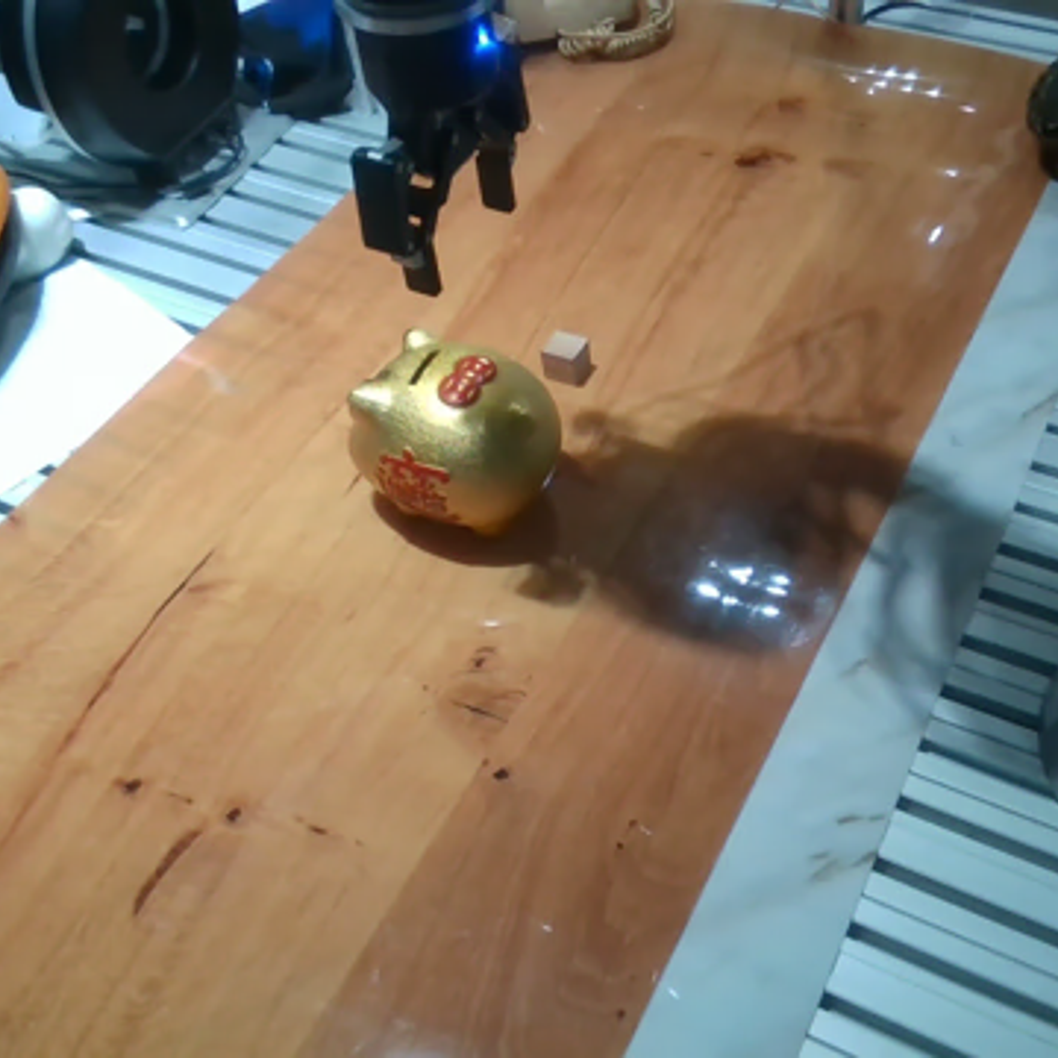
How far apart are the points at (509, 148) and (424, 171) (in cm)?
8.4
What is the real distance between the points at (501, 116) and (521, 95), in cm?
2.2
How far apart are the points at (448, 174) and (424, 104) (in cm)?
5.0
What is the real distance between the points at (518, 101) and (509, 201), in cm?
6.3
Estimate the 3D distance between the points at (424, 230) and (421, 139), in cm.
5.2
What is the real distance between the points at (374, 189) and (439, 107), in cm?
5.6
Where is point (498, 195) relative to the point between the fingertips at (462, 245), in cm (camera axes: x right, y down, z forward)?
2.0, -3.5, 1.6
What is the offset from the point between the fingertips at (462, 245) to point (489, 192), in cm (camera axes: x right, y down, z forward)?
1.4, -3.7, 1.8
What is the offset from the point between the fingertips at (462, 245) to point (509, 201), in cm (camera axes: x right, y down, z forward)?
2.8, -3.1, 1.5
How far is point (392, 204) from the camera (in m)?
0.73
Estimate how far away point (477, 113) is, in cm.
76.8
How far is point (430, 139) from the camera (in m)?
0.75
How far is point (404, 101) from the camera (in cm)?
72.3
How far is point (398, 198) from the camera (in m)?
0.73
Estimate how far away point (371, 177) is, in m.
0.73
